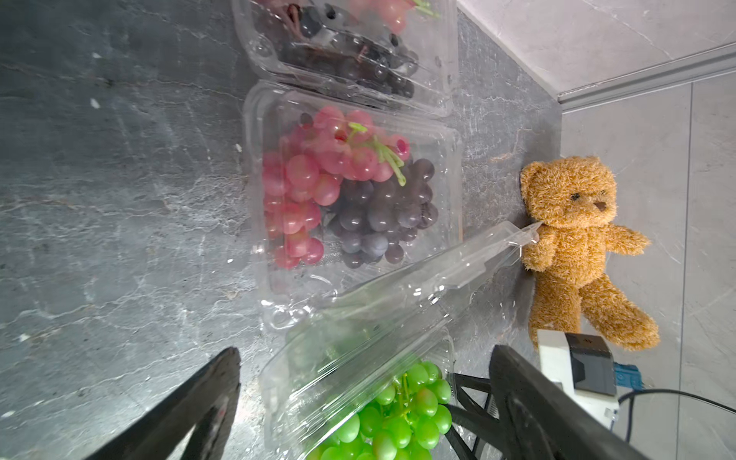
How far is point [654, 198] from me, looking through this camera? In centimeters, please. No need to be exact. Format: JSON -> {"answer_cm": 49}
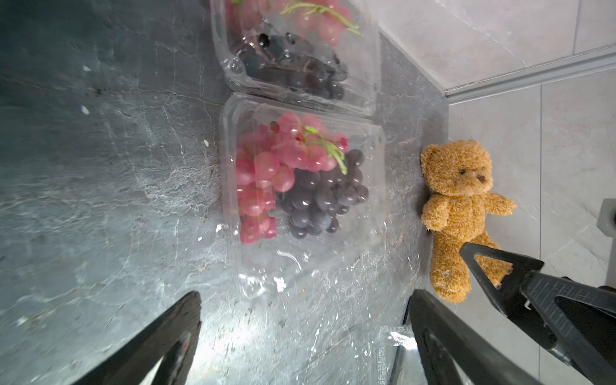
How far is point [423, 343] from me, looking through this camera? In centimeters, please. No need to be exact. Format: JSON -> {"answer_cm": 9}
